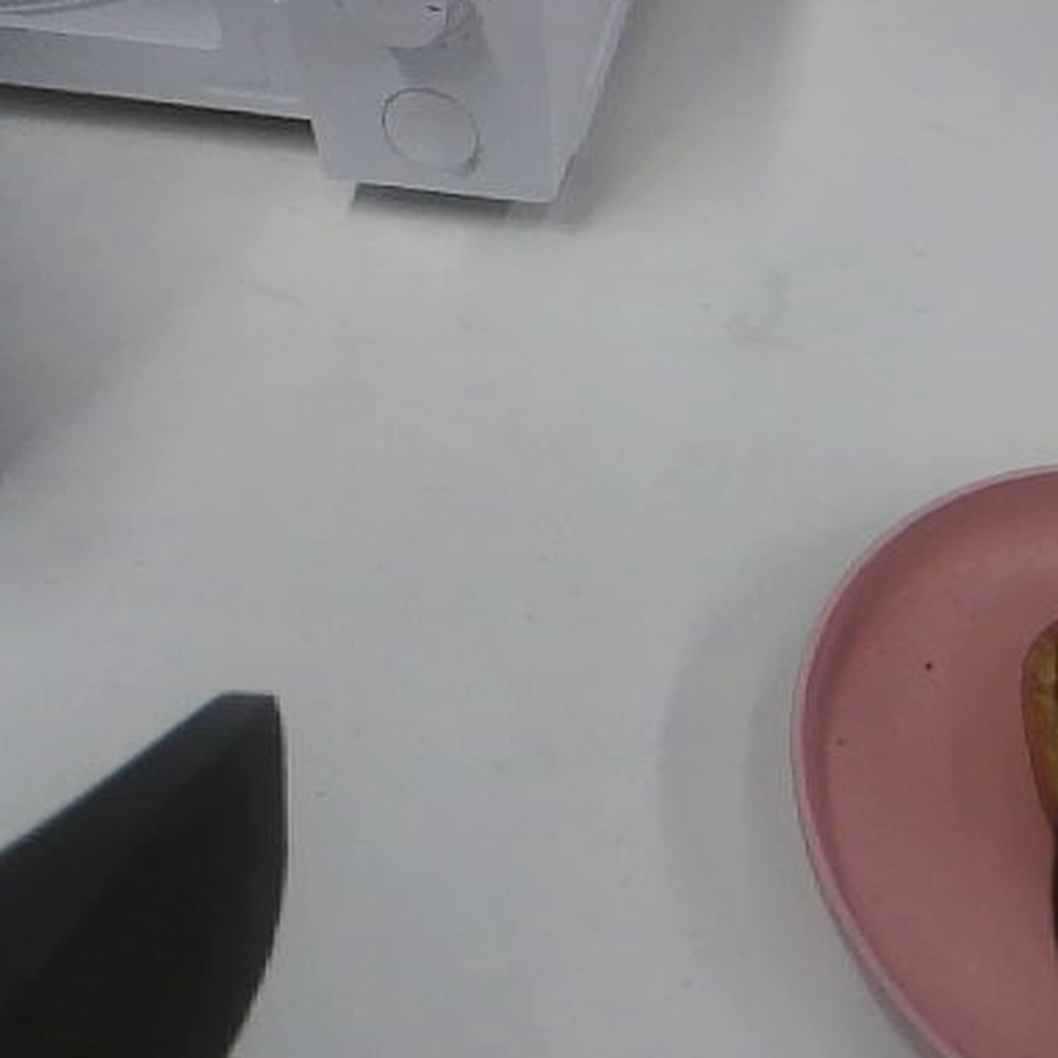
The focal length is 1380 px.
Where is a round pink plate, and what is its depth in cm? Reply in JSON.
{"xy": [918, 801], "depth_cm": 37.2}
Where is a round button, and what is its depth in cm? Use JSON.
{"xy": [430, 128], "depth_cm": 50.9}
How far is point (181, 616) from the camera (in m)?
0.420
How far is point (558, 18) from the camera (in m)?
0.482
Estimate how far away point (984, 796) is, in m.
0.375
